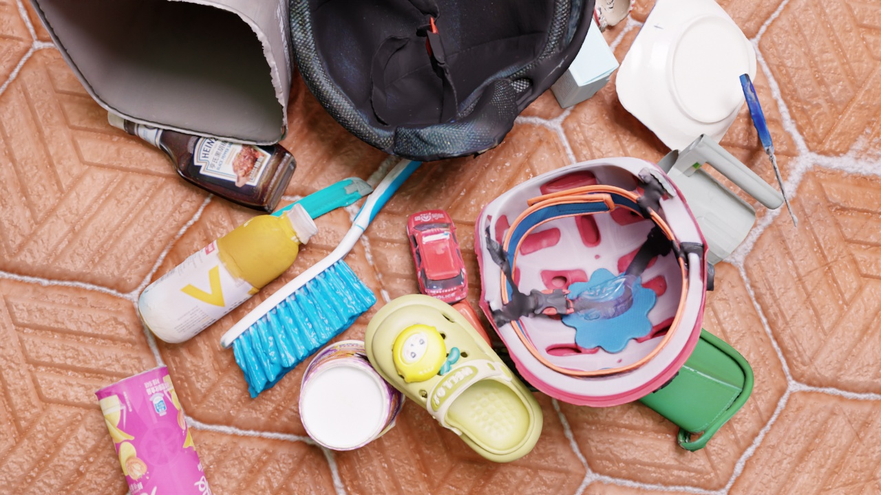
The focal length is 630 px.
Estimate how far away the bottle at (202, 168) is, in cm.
67.1
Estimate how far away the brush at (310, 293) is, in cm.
66.4
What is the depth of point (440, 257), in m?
0.624
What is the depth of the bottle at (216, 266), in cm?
64.3
